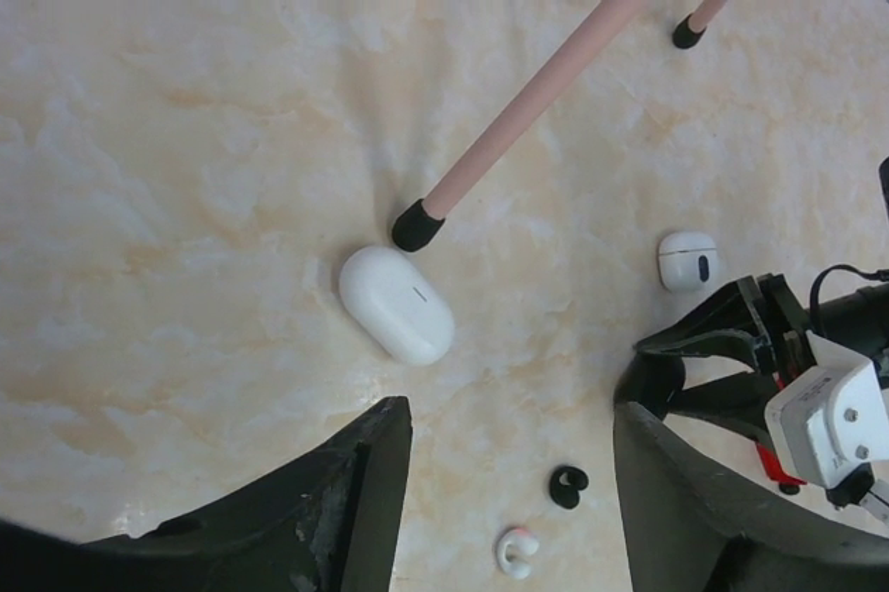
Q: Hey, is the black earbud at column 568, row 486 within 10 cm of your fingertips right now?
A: no
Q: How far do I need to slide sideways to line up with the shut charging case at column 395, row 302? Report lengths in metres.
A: left 0.054 m
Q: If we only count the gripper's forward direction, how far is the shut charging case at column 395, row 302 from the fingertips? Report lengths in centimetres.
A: 11.9 cm
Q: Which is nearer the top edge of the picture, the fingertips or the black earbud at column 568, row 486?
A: the fingertips
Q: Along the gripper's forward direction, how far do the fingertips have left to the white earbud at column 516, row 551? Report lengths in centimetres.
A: 5.0 cm
